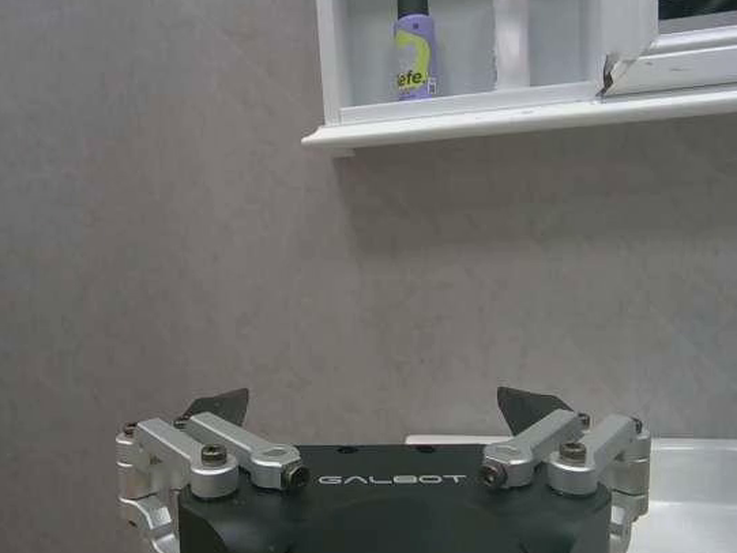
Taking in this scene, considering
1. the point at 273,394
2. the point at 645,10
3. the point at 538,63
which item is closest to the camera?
the point at 645,10

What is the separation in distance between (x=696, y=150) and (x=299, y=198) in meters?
0.456

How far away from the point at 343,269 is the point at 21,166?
49.0 cm

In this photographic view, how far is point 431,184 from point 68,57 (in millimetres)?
519

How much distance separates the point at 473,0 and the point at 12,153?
654mm

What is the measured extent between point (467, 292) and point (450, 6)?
0.333 meters

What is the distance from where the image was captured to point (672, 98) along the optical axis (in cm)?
48.9

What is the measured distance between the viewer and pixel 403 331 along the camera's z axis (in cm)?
67.9

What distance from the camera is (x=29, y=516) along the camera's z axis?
81.6 centimetres

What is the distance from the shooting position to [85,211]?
72.8 cm

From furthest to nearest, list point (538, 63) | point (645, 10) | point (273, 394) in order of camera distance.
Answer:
point (273, 394) > point (538, 63) > point (645, 10)

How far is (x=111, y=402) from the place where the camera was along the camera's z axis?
30.04 inches

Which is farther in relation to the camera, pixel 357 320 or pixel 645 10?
pixel 357 320

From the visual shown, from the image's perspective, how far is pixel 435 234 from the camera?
2.153 ft

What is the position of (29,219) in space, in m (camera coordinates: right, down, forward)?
(-0.489, -0.082, 0.745)

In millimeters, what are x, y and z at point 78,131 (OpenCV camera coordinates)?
(-400, -200, 714)

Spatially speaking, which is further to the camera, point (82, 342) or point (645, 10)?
point (82, 342)

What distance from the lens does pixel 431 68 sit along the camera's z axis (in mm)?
568

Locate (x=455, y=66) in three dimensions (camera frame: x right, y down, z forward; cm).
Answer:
(10.0, -24.4, 62.2)

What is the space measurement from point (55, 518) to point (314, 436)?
0.453 m

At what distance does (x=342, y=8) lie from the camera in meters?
0.593

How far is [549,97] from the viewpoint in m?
0.519

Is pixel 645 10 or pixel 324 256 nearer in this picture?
pixel 645 10
